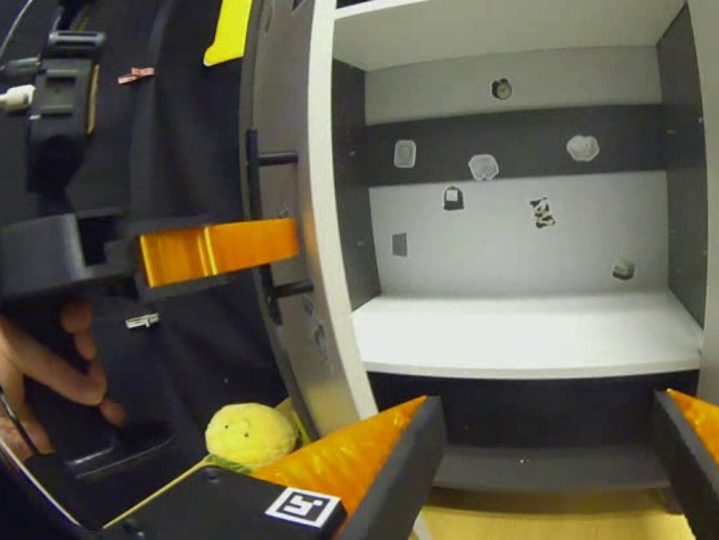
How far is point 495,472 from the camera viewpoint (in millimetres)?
503

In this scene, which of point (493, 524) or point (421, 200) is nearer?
point (493, 524)

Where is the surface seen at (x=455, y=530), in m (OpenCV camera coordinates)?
(0.081, 0.422, 0.498)

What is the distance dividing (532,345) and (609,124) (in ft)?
1.291

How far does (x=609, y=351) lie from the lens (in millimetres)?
402

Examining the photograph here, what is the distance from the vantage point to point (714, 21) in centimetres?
18.8

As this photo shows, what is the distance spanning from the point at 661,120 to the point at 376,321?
1.846 feet

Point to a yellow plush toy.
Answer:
(247, 434)

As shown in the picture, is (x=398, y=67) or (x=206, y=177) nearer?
(x=398, y=67)

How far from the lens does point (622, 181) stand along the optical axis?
1.750 ft

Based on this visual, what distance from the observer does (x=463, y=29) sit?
47.2cm

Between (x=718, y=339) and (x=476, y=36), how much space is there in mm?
531

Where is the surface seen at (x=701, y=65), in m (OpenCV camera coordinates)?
(0.282, -0.204, 0.239)

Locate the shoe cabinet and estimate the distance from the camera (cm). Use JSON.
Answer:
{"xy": [512, 28], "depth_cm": 45.5}

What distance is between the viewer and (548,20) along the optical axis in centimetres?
41.0

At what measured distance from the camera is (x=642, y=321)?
451mm

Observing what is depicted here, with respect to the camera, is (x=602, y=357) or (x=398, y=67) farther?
(x=398, y=67)

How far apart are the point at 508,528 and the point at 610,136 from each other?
67.9 cm

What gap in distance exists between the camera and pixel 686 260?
0.430 metres
